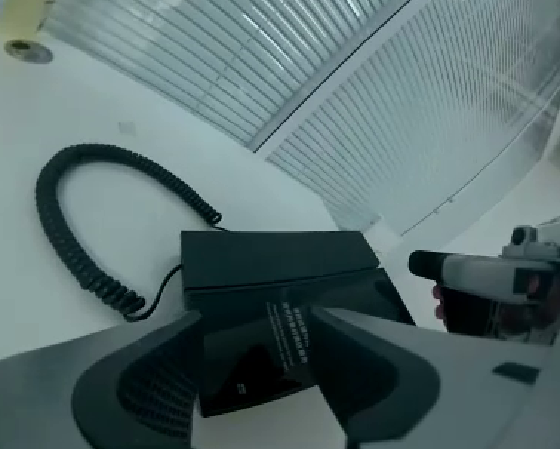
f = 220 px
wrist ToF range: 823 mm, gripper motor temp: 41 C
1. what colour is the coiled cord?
black or very dark teal
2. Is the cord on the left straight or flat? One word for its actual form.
Coiled
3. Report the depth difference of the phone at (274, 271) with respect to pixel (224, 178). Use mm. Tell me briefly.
Something like -149 mm.
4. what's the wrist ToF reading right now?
The wrist ToF reads 823 mm.
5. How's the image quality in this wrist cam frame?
It's a bit soft and dim, with a cool greenish tint.
